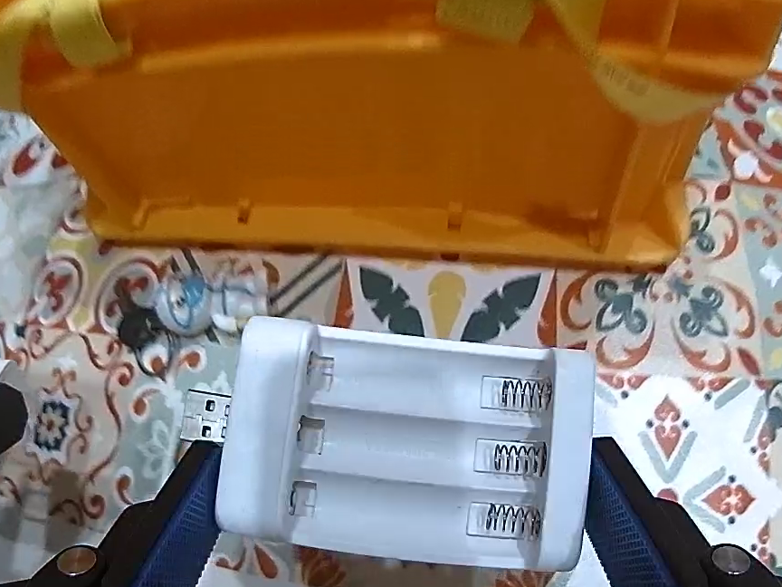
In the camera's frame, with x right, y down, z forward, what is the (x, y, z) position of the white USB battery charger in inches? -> (0.1, 1.2, 4.3)
